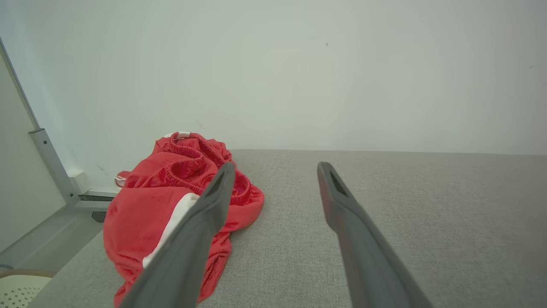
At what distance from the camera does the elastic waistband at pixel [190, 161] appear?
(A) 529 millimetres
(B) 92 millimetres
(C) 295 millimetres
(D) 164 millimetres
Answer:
C
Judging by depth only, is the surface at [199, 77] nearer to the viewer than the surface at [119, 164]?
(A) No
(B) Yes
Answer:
B
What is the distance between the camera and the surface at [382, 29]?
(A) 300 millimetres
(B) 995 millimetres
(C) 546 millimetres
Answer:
C
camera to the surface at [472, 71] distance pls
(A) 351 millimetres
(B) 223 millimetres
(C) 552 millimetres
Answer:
C
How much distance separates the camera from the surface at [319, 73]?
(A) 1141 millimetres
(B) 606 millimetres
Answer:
B
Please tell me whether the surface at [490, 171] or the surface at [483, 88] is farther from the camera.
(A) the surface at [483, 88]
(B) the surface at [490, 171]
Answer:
A
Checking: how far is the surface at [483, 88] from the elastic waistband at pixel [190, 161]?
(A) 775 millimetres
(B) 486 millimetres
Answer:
A
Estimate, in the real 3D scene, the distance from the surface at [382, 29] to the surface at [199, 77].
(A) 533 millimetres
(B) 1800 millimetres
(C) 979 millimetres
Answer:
A
